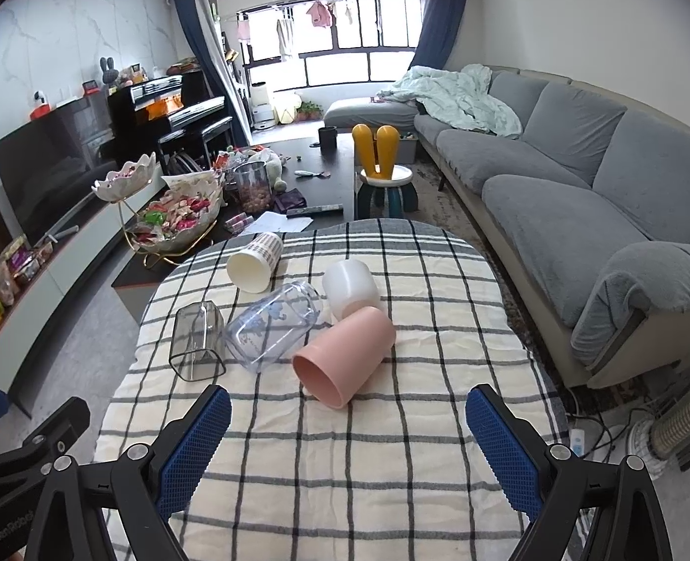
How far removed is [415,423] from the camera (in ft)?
0.946

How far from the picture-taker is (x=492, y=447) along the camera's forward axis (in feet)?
0.263

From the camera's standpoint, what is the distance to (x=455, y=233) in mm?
1431

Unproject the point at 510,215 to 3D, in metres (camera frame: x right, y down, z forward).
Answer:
(0.523, -0.216, 0.854)

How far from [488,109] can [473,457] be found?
2.106 meters

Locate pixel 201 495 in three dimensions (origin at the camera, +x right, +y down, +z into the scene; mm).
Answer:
(-151, 218, 231)

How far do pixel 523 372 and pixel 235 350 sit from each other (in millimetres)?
345

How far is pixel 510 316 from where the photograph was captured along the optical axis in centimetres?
98.6

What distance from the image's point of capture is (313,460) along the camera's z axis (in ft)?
0.869

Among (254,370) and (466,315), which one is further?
(466,315)

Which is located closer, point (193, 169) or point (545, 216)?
point (545, 216)

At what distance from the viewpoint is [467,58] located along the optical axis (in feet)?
7.828

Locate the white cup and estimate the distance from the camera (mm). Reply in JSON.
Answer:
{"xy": [351, 287], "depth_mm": 373}

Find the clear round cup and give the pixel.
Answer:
(271, 327)

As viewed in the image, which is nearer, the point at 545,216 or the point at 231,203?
the point at 545,216

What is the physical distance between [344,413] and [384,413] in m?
0.043

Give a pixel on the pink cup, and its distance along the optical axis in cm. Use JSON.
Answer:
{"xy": [343, 354], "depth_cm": 29.0}

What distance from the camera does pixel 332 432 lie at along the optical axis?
0.288 m

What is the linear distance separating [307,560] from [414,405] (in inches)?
7.75

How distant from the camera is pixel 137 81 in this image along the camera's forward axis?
5.412 ft
